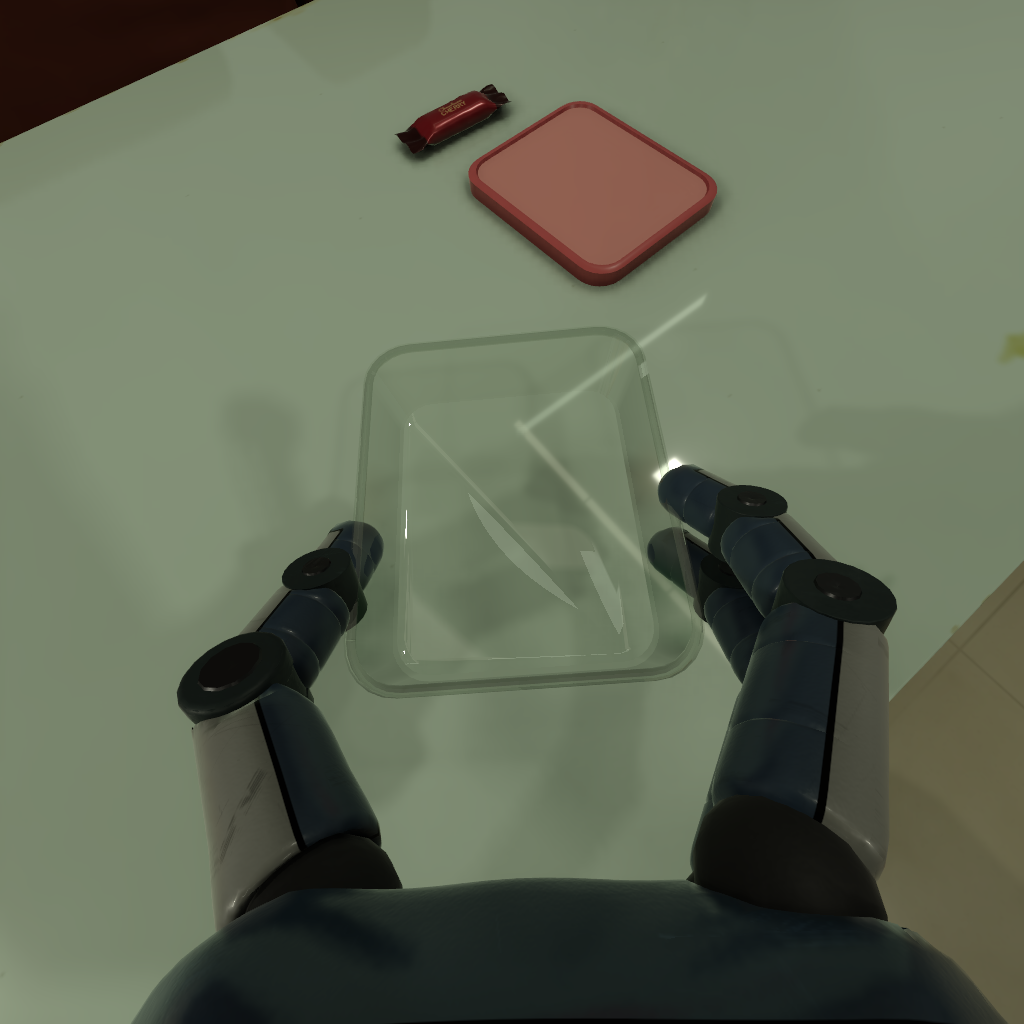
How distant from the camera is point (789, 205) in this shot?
0.689 ft

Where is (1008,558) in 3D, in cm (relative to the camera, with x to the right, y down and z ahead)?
(17.8, 1.7, 15.0)

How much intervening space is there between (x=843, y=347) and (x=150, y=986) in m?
0.330

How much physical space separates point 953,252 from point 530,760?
29.0 centimetres

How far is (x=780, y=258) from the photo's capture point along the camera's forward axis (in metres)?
0.199

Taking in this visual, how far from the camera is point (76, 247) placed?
0.733 ft

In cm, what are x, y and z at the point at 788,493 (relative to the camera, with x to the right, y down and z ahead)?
(10.6, -0.7, 16.2)

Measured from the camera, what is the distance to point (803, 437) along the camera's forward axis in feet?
0.554

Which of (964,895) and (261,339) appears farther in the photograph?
(964,895)

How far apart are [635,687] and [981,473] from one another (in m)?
0.158

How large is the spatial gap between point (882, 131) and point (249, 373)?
0.349 m

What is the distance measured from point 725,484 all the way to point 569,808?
0.110m

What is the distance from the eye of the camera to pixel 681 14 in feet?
0.877

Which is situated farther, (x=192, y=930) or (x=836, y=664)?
(x=192, y=930)

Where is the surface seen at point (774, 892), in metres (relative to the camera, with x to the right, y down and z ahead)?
(0.023, 0.033, 0.037)

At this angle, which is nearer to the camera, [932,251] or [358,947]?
[358,947]

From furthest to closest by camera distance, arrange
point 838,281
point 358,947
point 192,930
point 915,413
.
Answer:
point 838,281
point 915,413
point 192,930
point 358,947

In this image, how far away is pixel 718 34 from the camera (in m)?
0.259

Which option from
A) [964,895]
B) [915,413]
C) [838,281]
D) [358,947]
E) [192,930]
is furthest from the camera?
[964,895]

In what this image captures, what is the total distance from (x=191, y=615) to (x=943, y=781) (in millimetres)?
743

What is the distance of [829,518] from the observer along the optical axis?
0.158 meters

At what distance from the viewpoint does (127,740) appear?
5.67 inches

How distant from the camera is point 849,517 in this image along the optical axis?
0.517 ft
